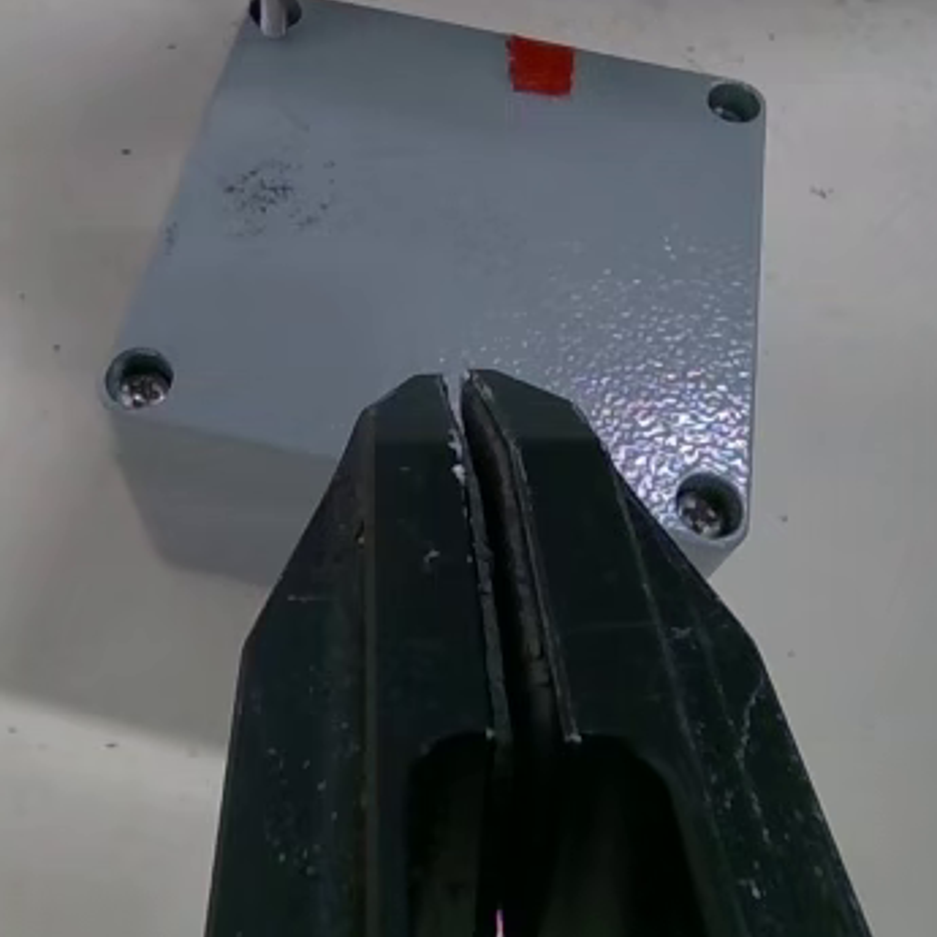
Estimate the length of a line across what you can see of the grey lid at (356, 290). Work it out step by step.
Real span ≈ 7.7 cm
Edges: (139, 280), (755, 310)
Span in pixels = √((755 - 139)² + (310 - 280)²) = 617 px
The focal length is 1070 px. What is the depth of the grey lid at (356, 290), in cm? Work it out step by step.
Depth = focal length · real span / span in pixels = 1070 · 7.7 / 617 = 13.4 cm
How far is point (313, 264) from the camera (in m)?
0.132
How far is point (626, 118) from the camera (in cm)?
14.8
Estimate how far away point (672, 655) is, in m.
0.063
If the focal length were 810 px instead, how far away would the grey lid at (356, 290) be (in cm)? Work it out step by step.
Depth = focal length · real span / span in pixels = 810 · 7.7 / 617 = 10.1 cm
